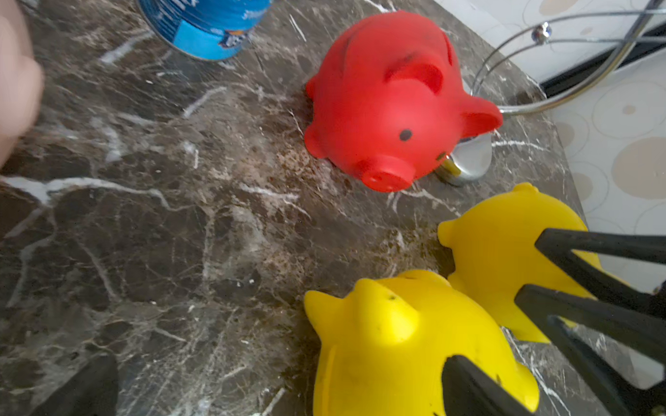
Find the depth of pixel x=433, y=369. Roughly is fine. approx. 16 cm
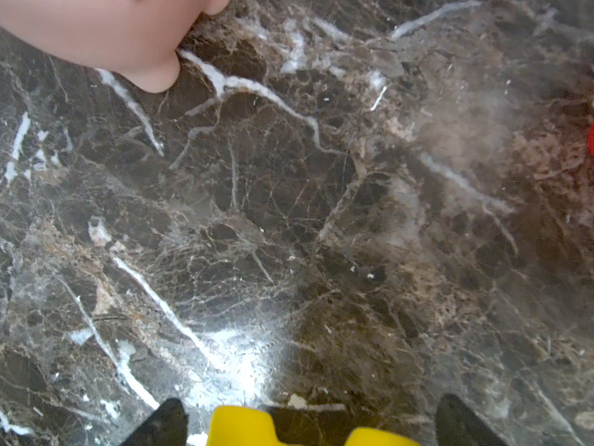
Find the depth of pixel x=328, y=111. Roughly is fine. approx. 16 cm
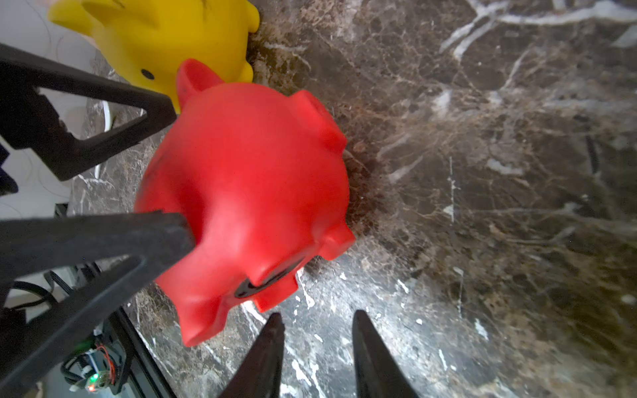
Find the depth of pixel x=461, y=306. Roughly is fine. approx. 12 cm
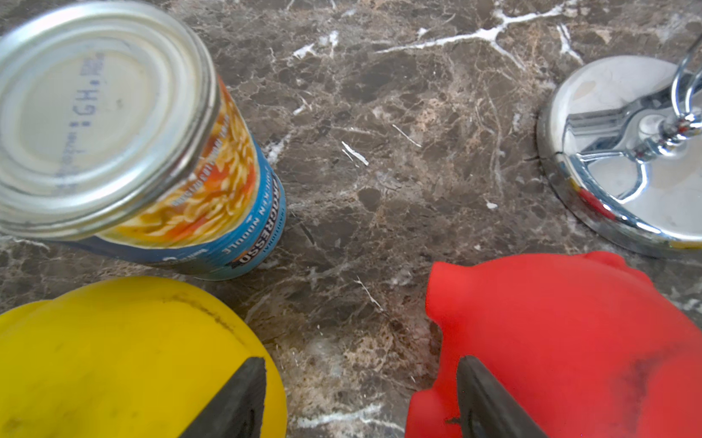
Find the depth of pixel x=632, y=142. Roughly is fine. approx. 19 cm
